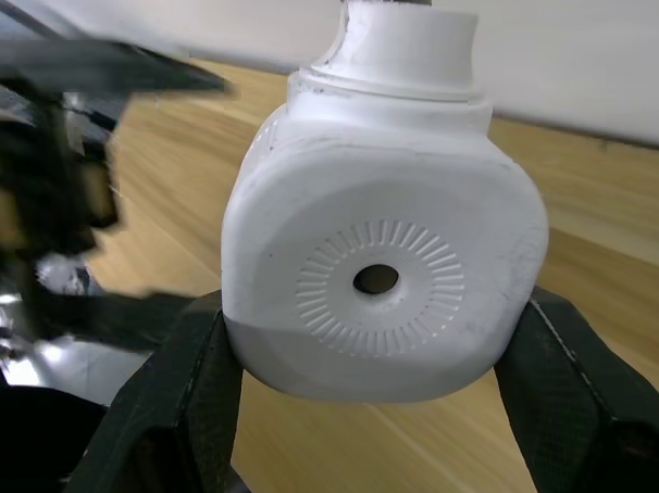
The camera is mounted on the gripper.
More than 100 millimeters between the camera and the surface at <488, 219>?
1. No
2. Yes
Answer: 1. No
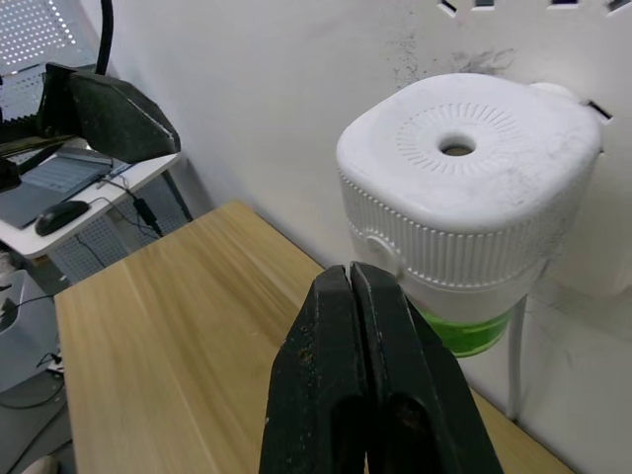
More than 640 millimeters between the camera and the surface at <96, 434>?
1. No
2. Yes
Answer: 1. No
